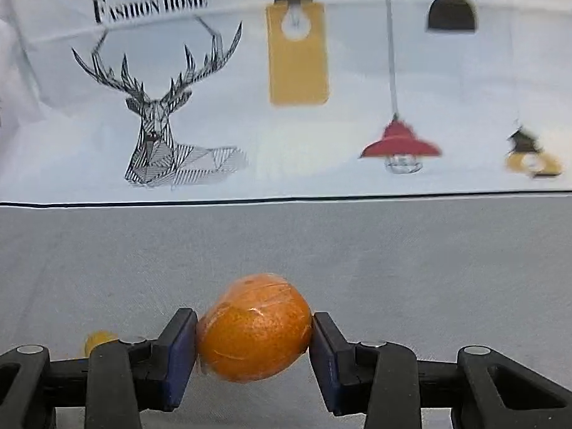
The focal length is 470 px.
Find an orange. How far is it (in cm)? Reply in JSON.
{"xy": [256, 330], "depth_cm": 12.9}
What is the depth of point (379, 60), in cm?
46.3
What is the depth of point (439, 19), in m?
0.438
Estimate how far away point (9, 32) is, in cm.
49.3
